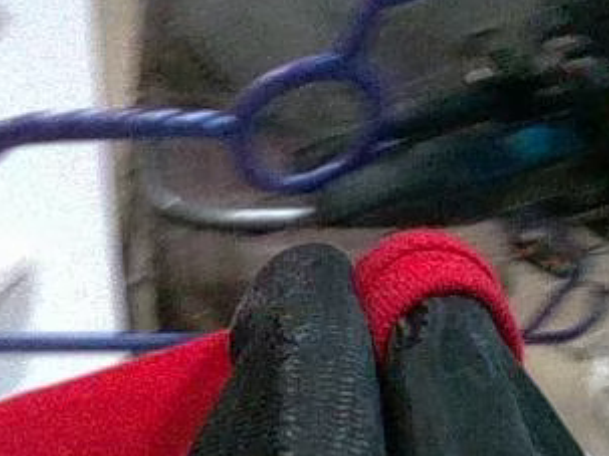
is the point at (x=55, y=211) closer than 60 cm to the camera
Yes

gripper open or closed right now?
nearly closed, fingertips close together

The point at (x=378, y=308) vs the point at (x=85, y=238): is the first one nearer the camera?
Yes

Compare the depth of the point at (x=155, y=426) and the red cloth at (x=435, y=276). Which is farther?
point at (x=155, y=426)

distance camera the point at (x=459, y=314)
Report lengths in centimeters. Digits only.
7.6

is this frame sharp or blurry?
It's blurry and grainy, especially in the background.

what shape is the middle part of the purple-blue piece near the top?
It's a rounded loop, like an oval ring.

